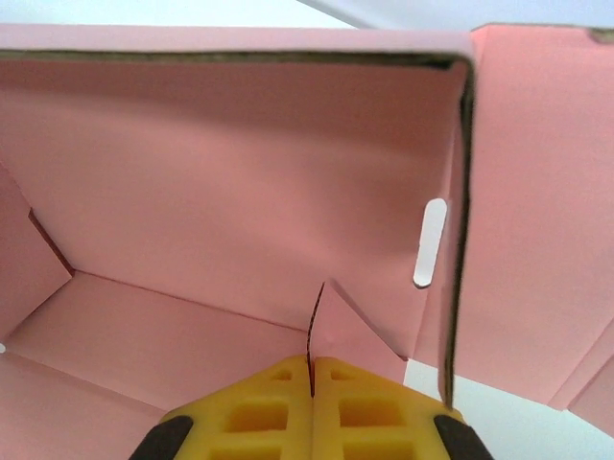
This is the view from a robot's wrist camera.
Ranking the surface at [170, 404] and the surface at [362, 438] by depth, the farther comes out as the surface at [170, 404].
Looking through the camera, the surface at [289, 23] is about 36.1 centimeters away.
Given the surface at [454, 21] and the surface at [370, 393], the farther one from the lens is the surface at [454, 21].
The camera depth at the surface at [323, 362] is 8.5 centimeters.
The distance of the surface at [334, 371] from the surface at [170, 404] is about 9.4 centimeters.
The z-distance from the camera to the surface at [334, 371] is 8.2 centimeters.
Taking depth into account, the surface at [323, 362] and the surface at [362, 438] are 2.7 centimeters apart.
